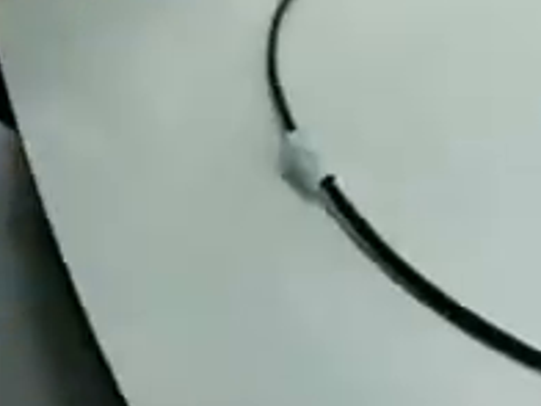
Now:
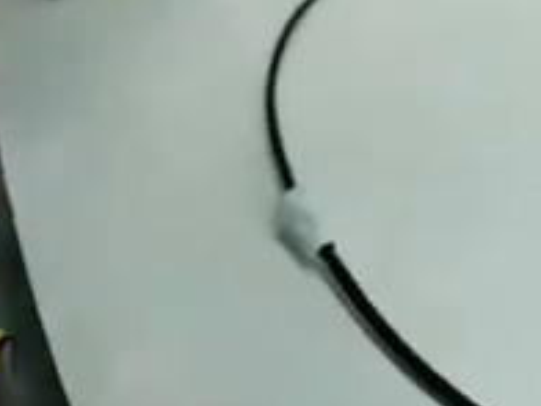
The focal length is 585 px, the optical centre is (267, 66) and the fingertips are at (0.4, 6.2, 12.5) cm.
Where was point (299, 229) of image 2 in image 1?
[302, 164]
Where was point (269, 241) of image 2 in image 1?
[276, 183]
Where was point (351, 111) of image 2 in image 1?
[347, 77]
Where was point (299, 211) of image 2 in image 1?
[301, 149]
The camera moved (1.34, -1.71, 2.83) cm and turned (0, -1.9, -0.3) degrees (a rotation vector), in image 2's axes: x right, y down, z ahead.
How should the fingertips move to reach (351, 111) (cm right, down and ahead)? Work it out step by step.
In image 1: (347, 77)
Lens distortion: small
Without the rotation = (347, 77) rotated by (0, 1.9, 0.3) degrees = (367, 78)
Disparity in y = 78 - 111 = -33 px
Pixels from centre = 78 - 66 = 12 px
Depth = (focal length * move down - pixels from centre * move ahead) / disparity = (585 * (-1.71) - 12 * 2.83) / (-33) = (-1000.35 - 33.96) / (-33) = -1034.31 / (-33) = 31.3 cm
Right of the camera ~ 4.6 cm
Down from the camera ~ 2.5 cm
From the fingertips = (right, down, depth) - fingertips = (4.6, 2.5, 31.3) - (0.4, 6.2, 12.5) = (4.2, -3.7, 18.8) cm
Would closing now pinch that exact spot? no
